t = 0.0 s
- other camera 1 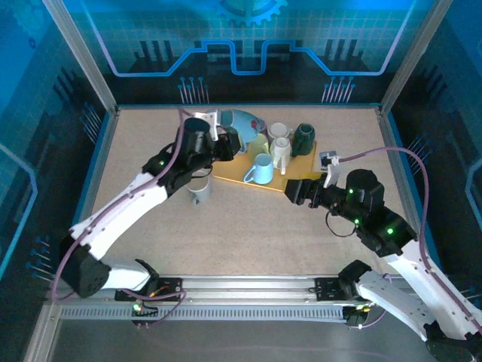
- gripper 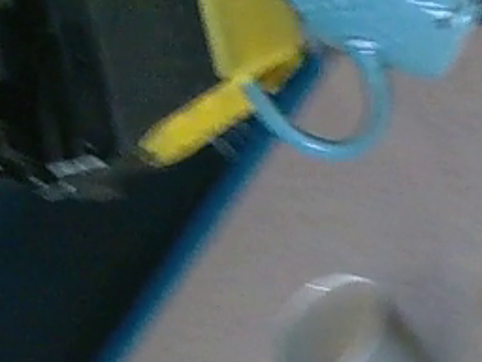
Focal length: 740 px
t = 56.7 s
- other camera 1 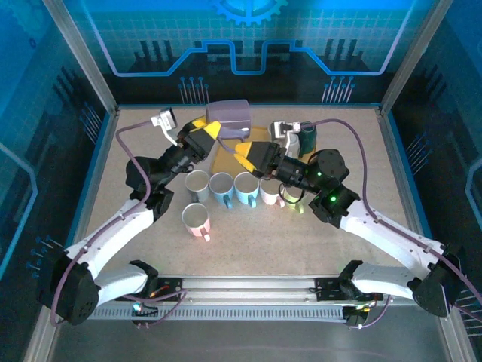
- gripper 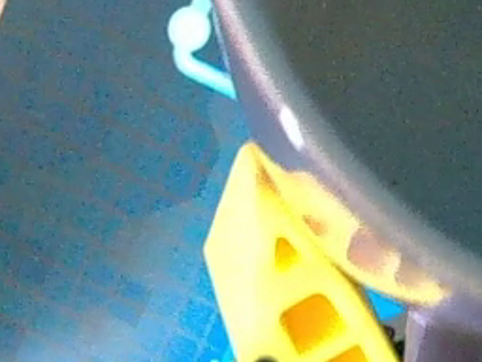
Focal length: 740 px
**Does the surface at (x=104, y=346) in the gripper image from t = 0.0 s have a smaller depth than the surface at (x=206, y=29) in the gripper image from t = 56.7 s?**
No.

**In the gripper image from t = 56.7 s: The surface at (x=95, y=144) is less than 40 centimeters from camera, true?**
No.

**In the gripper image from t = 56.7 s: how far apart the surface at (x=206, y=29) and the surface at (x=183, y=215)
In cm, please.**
17.2

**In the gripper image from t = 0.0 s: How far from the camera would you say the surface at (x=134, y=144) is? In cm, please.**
22.5

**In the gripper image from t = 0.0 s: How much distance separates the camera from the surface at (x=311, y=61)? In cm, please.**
100.6

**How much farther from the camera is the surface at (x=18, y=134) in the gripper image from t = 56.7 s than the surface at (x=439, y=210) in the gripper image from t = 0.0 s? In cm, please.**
16.1

